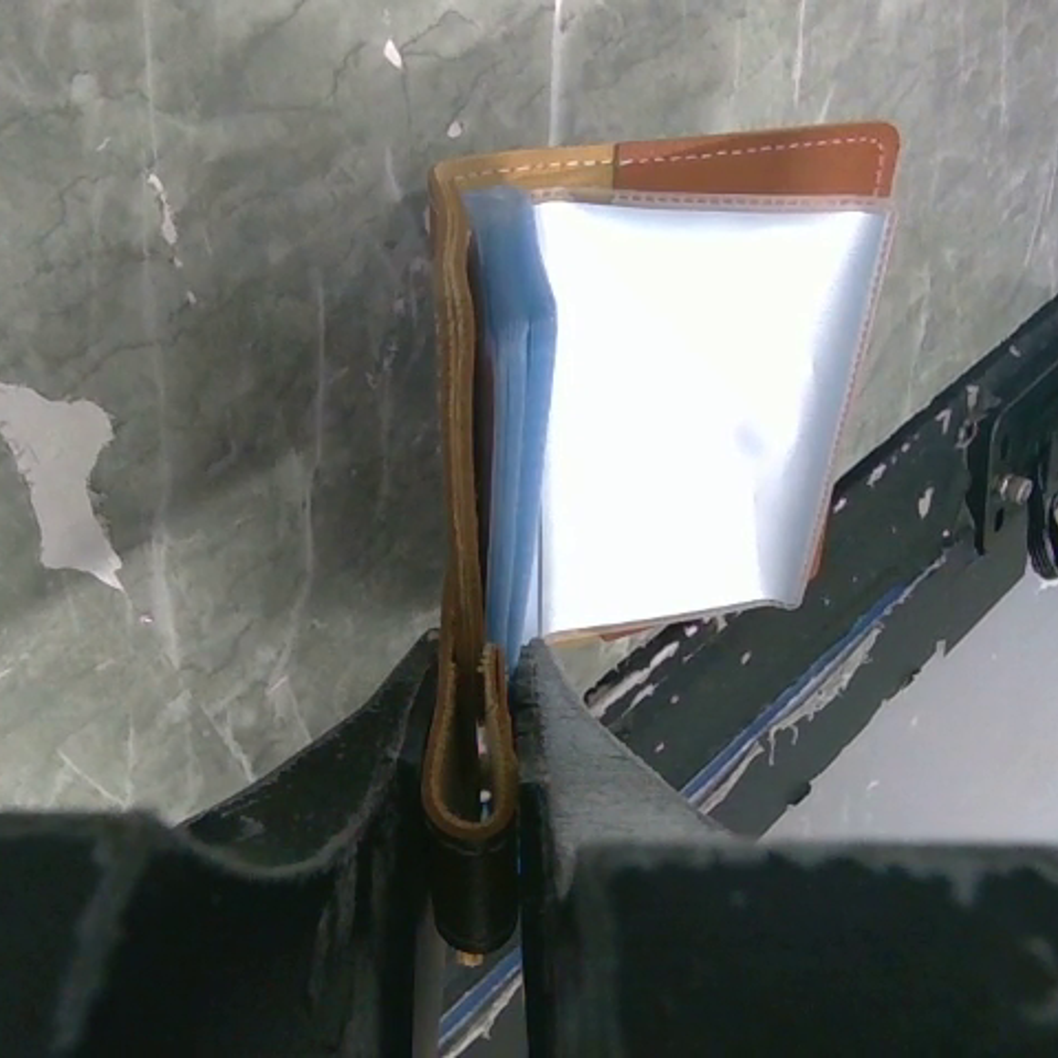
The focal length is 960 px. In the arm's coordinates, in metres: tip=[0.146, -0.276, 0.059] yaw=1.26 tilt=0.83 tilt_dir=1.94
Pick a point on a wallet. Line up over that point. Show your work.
Wallet: at (825, 159)
Where the gripper would land: (320, 537)
Error right in the image: about 0.075 m
Error up in the image: about 0.070 m
Image right, in the arm's axes = (cos(yaw), sin(yaw)) = (cos(1.26), sin(1.26)) = (0.306, 0.952)
Image up, in the arm's axes = (-sin(yaw), cos(yaw)) = (-0.952, 0.306)
Move = error right * image right + error up * image up = 0.075 * (0.306, 0.952) + 0.070 * (-0.952, 0.306) = (-0.044, 0.093) m
New position = tip + move = (0.146, -0.276) + (-0.044, 0.093) = (0.102, -0.183) m
Length of the move = sqrt((-0.044)^2 + 0.093^2) = 0.103 m
Lined up to begin with (within 0.02 m)? 0.103 >= 0.02, so no
